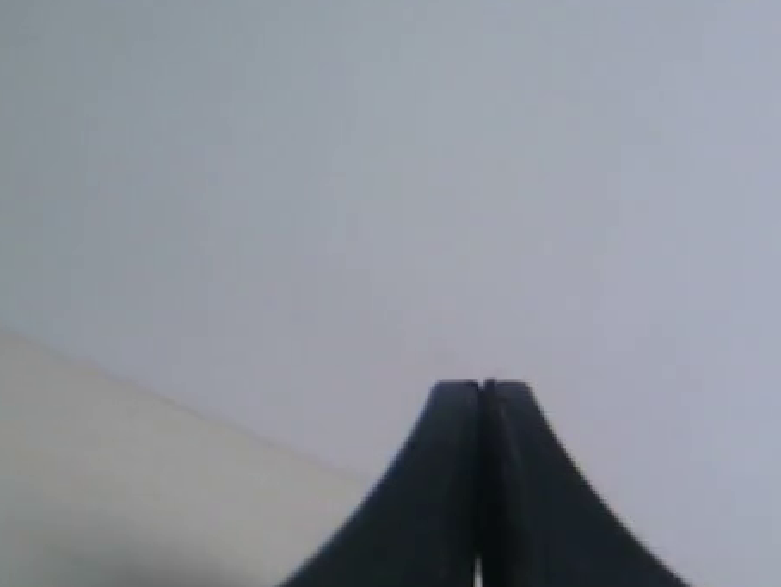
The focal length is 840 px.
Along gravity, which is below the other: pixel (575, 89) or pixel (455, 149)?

Pixel (455, 149)

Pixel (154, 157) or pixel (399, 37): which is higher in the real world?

Pixel (399, 37)

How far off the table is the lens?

Approximately 12.5 in

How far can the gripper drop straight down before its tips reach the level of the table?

Approximately 11.0 in

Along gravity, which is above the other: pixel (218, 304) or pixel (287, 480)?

Pixel (218, 304)

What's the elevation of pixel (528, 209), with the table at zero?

Approximately 10.6 in

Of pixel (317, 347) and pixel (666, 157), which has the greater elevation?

Pixel (666, 157)

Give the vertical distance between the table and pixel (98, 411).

Approximately 0.0 in

